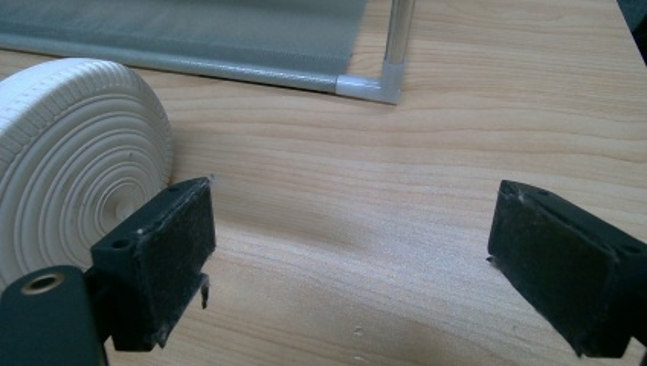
Between the spot at pixel (235, 122) and the spot at pixel (78, 44), the greater distance from the camera belongs to the spot at pixel (78, 44).
Between the spot at pixel (289, 191) and the spot at pixel (22, 55), the greater distance from the camera belongs to the spot at pixel (22, 55).
Between the spot at pixel (124, 342) and the spot at pixel (370, 105), the greater distance from the camera belongs to the spot at pixel (370, 105).
Along the camera's viewing axis, the spot at pixel (556, 275) is 0.071 meters out.
The real-world distance between the spot at pixel (556, 275) and the spot at pixel (124, 342) is approximately 0.091 meters.
